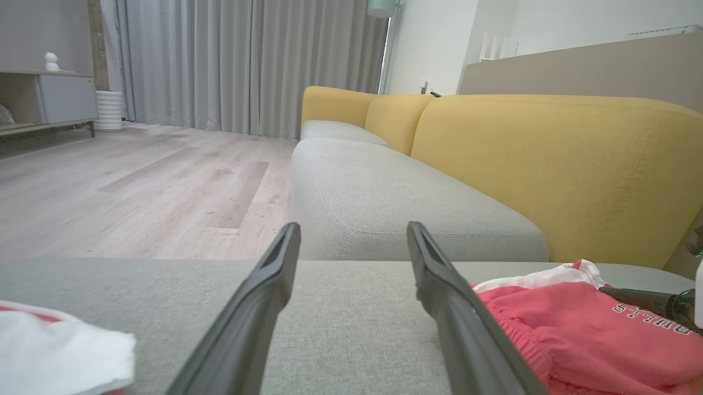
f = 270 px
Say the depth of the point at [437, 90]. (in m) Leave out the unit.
1.953
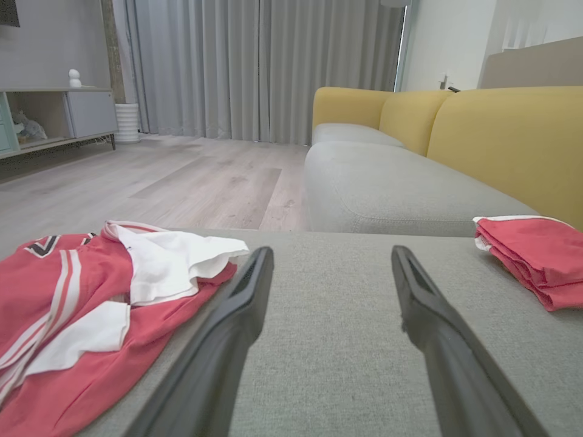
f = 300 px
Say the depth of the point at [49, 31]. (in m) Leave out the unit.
2.402
